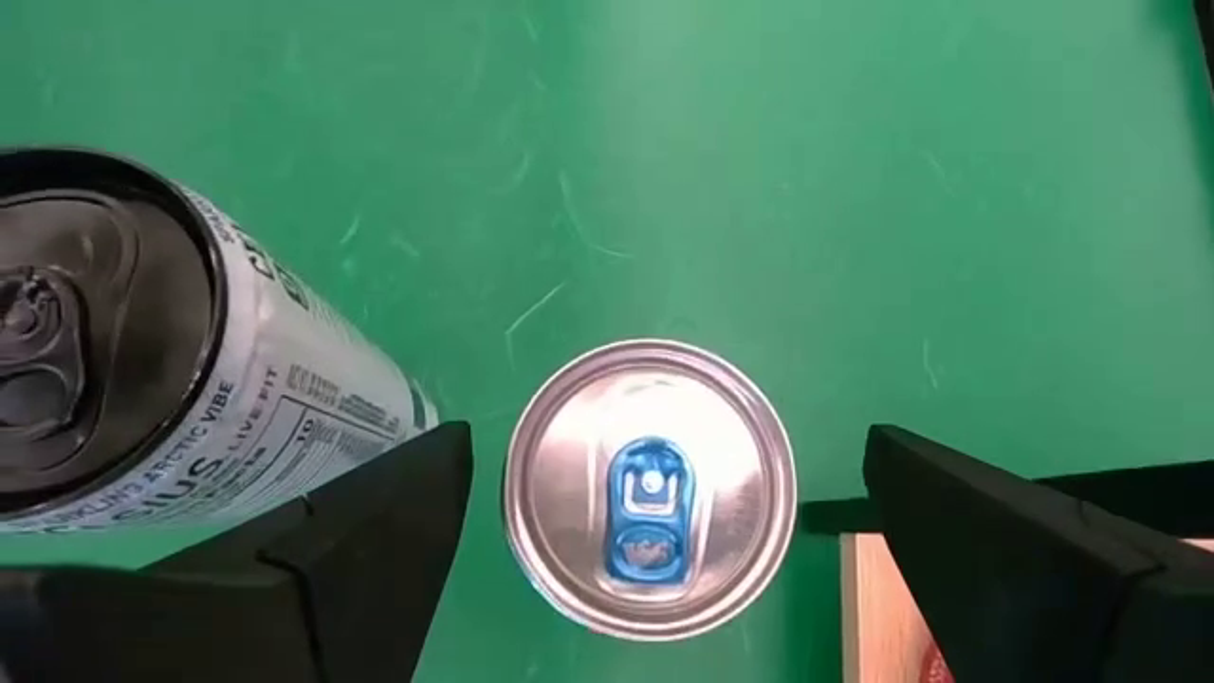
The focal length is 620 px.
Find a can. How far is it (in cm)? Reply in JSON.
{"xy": [200, 395], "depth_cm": 8.5}
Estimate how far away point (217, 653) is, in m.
0.048
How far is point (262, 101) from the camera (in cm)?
27.2
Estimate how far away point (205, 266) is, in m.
0.091
